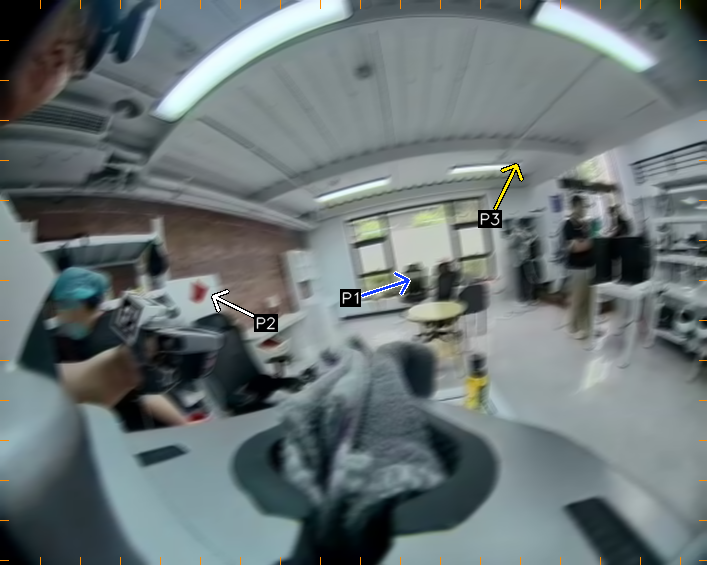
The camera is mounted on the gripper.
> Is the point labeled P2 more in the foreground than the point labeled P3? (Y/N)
Y
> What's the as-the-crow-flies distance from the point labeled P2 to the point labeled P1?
12.7 feet
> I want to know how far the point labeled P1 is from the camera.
14.5 feet
